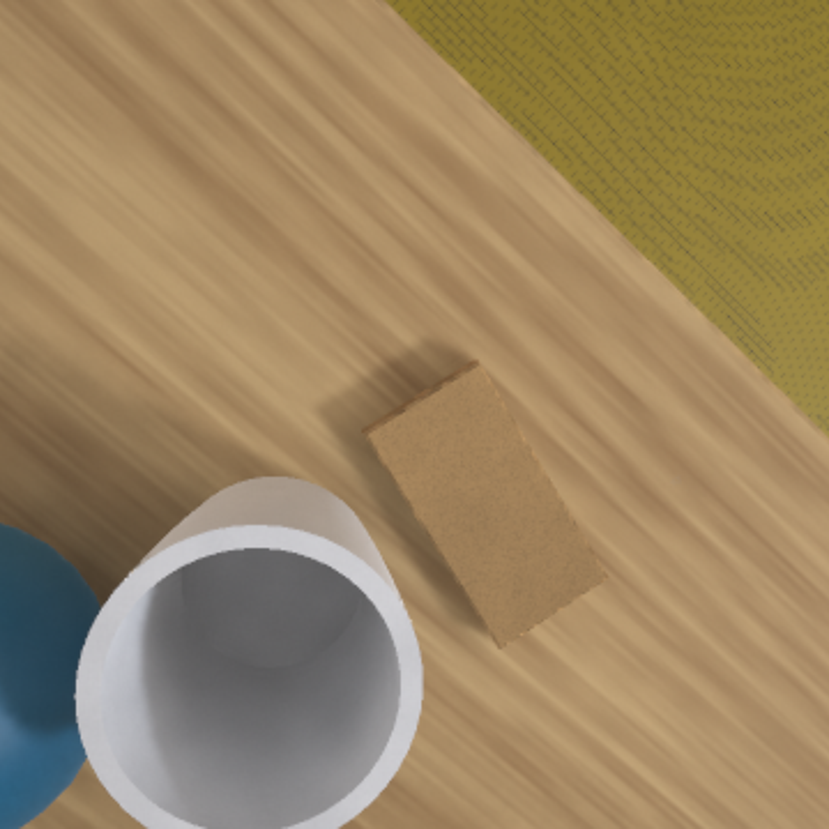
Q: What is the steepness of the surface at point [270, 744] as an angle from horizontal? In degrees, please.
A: 87
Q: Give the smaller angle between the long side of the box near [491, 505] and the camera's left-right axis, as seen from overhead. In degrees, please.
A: 58
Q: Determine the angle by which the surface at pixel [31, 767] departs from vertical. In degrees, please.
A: 40
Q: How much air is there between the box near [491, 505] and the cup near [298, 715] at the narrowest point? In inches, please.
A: 0.5
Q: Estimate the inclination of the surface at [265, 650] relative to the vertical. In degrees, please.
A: 90
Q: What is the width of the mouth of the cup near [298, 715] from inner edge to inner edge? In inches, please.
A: 2.0
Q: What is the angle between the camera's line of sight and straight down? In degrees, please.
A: 8
